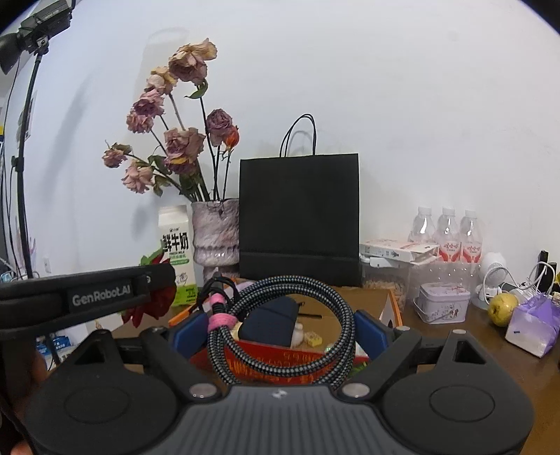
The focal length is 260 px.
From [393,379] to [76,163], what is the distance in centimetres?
128.1

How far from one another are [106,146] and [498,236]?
129.2 cm

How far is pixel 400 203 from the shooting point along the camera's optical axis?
555mm

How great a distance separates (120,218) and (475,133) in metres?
1.119

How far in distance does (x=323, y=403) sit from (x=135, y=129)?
0.650 metres

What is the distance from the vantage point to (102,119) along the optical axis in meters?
0.746

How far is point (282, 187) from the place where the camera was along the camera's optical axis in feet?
1.694

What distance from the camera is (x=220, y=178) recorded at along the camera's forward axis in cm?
65.8

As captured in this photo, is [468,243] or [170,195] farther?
[170,195]

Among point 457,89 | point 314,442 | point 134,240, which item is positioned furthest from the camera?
point 134,240

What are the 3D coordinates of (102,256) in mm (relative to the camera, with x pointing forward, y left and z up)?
(878, 725, -15)

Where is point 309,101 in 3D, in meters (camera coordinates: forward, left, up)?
(0.556, -0.070, 0.369)

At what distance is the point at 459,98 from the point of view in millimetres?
441

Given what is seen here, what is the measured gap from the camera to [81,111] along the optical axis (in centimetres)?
77.5

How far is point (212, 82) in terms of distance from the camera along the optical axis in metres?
0.607

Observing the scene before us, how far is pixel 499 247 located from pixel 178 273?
808 mm

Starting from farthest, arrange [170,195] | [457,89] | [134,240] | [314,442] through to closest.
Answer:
1. [134,240]
2. [170,195]
3. [457,89]
4. [314,442]

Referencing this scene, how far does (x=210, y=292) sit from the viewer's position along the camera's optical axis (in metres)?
0.155

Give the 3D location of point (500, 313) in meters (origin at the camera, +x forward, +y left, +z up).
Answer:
(0.369, -0.435, -0.119)

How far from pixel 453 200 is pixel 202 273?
2.157ft

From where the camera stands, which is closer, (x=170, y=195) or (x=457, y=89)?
(x=457, y=89)

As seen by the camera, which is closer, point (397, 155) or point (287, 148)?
point (397, 155)

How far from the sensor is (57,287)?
6.8cm
